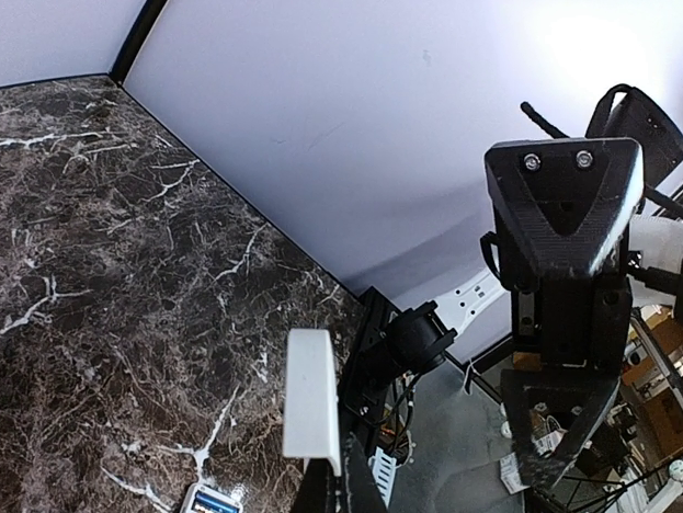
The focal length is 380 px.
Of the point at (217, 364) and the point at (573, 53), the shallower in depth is the point at (217, 364).
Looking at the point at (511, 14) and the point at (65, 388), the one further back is the point at (511, 14).
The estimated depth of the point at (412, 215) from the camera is 67.1 centimeters.
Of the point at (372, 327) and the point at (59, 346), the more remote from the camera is the point at (372, 327).
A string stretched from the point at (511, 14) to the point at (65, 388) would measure 77.0 centimeters.
